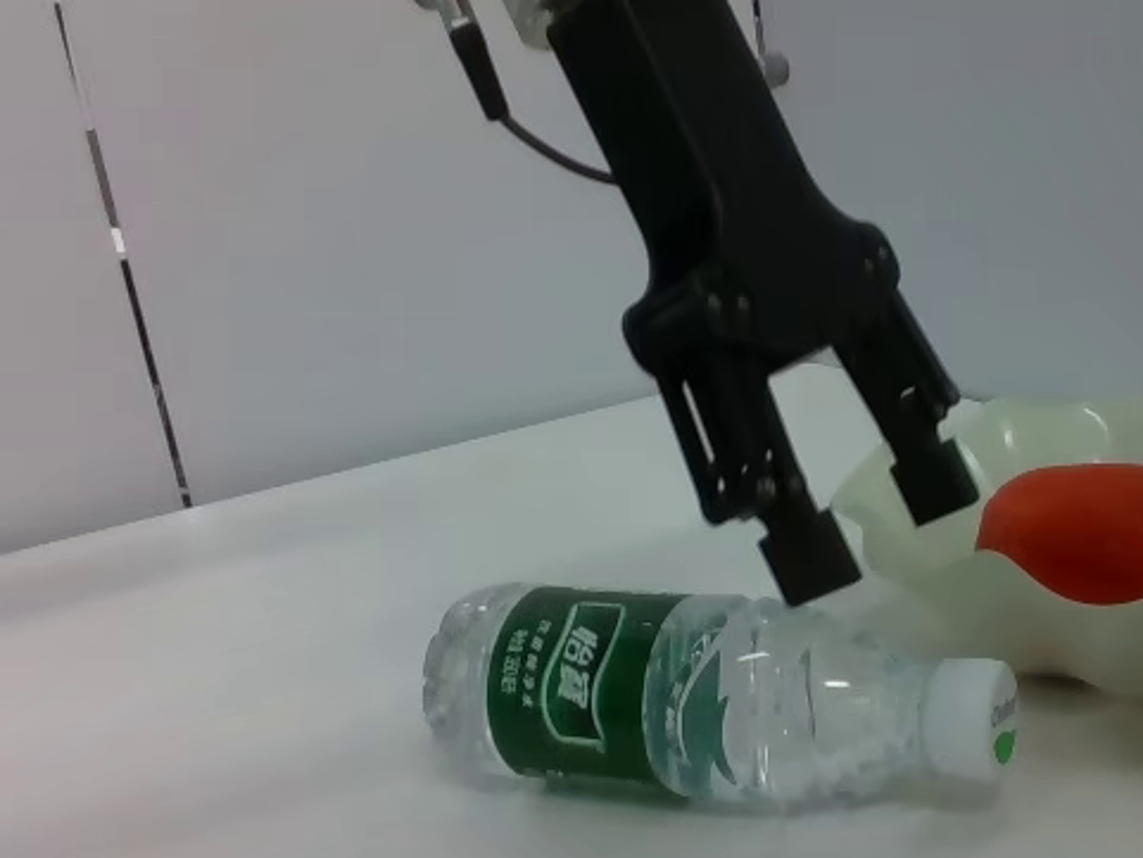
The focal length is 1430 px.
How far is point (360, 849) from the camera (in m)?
0.424
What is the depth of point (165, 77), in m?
0.794
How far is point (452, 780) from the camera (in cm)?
45.9
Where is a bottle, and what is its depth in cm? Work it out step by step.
Pixel: (699, 699)
Edges: (425, 683), (1016, 716)
Size in pixels = √((1016 - 425)² + (716 - 683)²) = 592 px
Actual size ≈ 17.9 cm
Distance = focal length · actual size / size in pixels = 1430 · 17.9 / 592 = 43.2 cm
